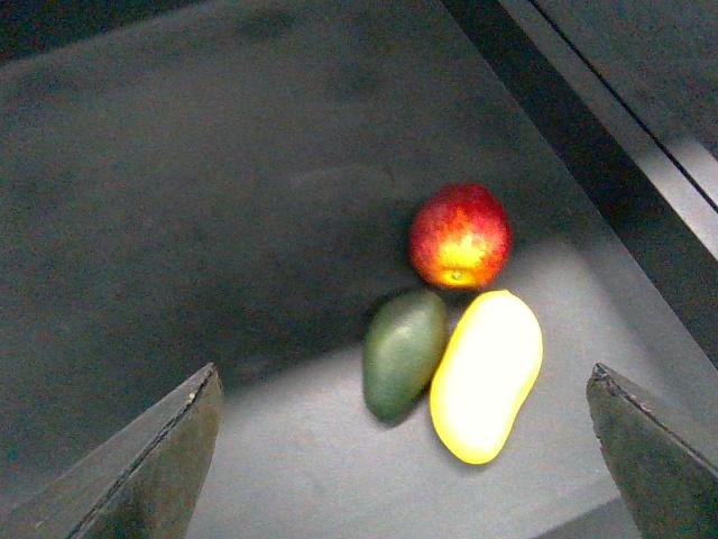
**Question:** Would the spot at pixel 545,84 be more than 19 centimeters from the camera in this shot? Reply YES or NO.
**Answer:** YES.

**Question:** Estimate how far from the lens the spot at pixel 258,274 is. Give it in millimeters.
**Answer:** About 385 millimeters.

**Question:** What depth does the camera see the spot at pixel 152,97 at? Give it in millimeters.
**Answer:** About 479 millimeters.

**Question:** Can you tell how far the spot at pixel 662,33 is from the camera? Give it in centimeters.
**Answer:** About 46.0 centimeters.

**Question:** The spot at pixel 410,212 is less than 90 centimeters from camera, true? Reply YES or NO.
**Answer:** YES.

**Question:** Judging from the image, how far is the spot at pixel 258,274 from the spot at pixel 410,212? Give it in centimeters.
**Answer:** About 14.3 centimeters.

